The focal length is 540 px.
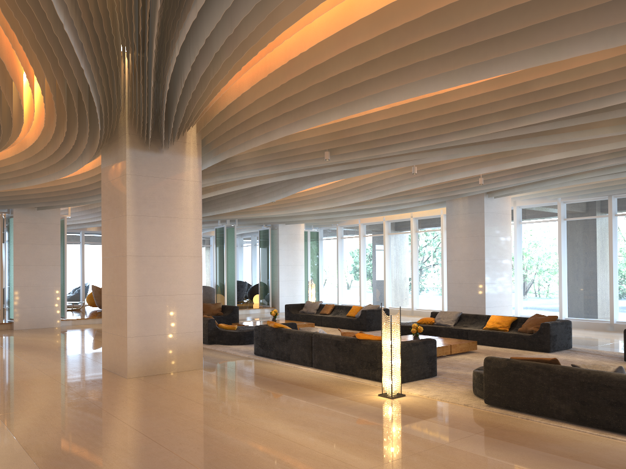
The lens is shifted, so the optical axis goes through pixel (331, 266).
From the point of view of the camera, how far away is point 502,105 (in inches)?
275

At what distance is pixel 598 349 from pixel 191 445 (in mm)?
8851

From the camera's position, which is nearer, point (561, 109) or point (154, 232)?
point (561, 109)

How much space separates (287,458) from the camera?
466 cm

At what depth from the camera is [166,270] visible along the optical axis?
867cm

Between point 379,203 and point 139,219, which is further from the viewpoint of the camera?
point 379,203

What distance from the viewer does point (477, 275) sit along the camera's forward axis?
14.3 metres

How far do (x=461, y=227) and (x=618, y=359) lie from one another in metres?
6.03

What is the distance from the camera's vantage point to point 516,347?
10.8 meters

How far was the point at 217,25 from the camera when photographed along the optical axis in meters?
5.05

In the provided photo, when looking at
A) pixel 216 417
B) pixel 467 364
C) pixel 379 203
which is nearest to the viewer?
pixel 216 417

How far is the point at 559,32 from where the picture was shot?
4673 mm

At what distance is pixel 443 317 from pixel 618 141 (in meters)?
5.61

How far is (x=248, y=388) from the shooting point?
24.6 feet

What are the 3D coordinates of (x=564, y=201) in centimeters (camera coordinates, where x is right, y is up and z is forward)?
(650, 179, 1513)

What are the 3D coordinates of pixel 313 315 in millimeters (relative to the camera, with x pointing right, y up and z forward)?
(-544, -1464, 15971)

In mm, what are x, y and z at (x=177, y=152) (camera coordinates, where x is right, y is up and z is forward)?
(-2508, 1847, 8818)

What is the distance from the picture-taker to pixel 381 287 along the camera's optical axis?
2087 centimetres

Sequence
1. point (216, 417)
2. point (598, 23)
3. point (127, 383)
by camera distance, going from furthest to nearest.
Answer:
point (127, 383), point (216, 417), point (598, 23)

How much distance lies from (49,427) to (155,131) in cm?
482

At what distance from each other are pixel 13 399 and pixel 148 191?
349cm

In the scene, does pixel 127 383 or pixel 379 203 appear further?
pixel 379 203

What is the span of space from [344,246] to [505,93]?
626 inches
